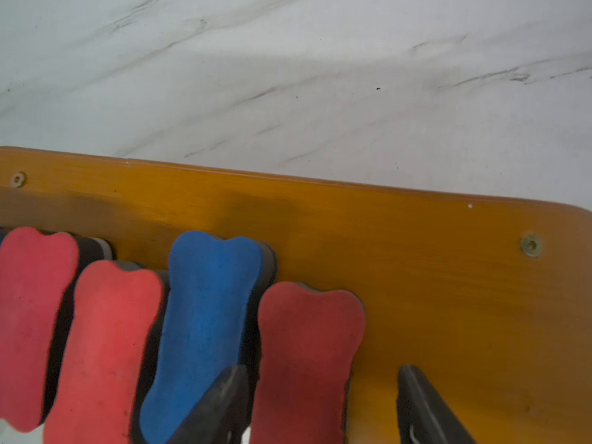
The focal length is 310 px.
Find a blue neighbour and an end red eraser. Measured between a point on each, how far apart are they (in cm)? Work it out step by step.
Blue neighbour: at (207, 313), depth ≈ 11.1 cm
End red eraser: at (306, 336), depth ≈ 10.3 cm
Gap across the image ≈ 3.7 cm
Depth gap = 11.1 − 10.3 = 0.8 cm
Distance = √(gap across the image² + depth gap²) = √(3.7² + 0.8²) = 3.8 cm
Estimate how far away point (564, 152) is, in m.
0.26
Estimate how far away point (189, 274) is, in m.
0.12
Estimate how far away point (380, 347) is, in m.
0.12
